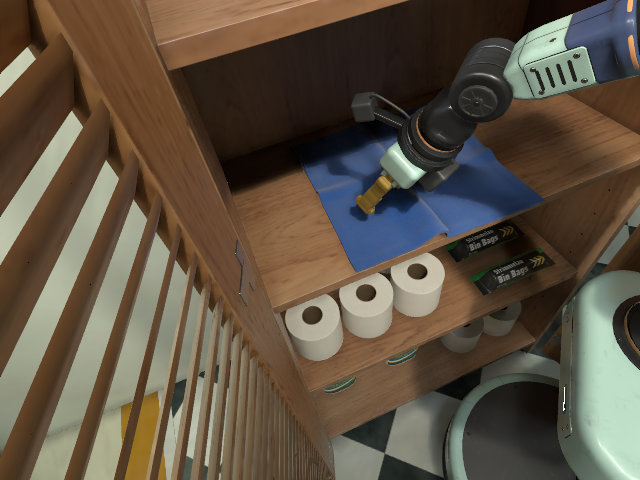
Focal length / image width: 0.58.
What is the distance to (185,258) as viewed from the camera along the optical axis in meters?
0.244

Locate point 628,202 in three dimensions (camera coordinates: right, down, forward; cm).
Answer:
(56.4, -6.9, 69.0)

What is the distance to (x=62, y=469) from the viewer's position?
1.138 m

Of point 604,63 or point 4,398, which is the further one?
point 4,398

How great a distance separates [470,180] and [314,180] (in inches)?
9.99

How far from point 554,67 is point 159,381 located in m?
1.311

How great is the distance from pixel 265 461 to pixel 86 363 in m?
0.903

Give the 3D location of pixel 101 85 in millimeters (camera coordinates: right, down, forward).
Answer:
(-90, -64, 156)

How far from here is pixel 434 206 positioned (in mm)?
577

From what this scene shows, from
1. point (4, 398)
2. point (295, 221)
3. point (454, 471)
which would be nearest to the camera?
point (295, 221)

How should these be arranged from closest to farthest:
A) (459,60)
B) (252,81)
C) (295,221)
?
(295,221) < (252,81) < (459,60)

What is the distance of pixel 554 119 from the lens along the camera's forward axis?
68.2 cm

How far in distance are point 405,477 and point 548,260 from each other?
2.228 feet

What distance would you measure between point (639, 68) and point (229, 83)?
54.3 centimetres

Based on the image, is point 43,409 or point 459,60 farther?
point 459,60

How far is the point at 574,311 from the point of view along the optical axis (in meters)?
0.462

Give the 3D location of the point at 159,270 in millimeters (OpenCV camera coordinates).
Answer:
(-377, 72, 887)

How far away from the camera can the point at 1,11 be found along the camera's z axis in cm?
11.8

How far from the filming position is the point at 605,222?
2.462 feet

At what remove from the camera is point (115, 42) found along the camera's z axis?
0.172 meters

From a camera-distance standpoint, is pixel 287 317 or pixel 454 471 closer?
pixel 287 317

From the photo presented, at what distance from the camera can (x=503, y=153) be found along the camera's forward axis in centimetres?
64.1

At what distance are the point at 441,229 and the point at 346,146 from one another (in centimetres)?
26.6
